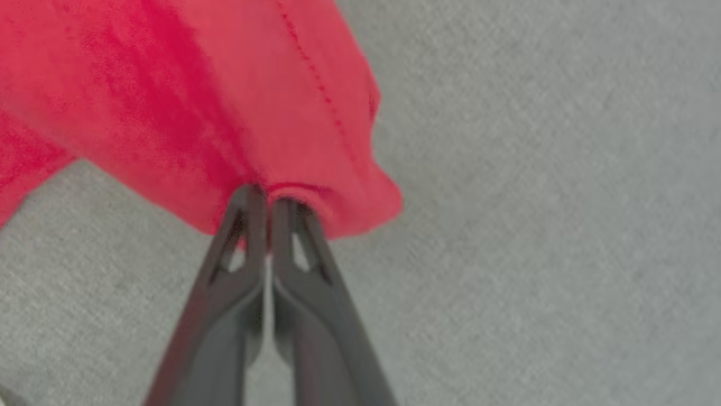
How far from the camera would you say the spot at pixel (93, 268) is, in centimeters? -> 20.4 centimeters
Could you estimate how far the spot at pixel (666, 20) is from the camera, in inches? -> 11.3 inches
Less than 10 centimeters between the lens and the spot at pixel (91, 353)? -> no
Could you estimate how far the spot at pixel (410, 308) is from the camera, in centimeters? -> 26.0 centimeters
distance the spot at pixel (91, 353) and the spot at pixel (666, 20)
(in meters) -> 0.305 meters
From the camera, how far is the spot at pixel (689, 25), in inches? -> 11.6 inches
